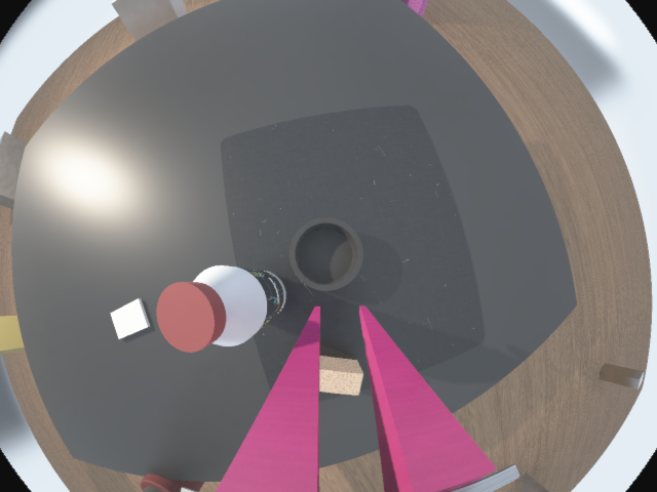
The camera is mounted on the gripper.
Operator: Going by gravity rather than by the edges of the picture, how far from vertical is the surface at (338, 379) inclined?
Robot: 90°
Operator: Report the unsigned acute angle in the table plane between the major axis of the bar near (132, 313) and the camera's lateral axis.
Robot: 24°
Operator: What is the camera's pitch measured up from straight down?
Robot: 8°
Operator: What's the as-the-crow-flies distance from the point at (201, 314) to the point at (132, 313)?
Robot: 229mm
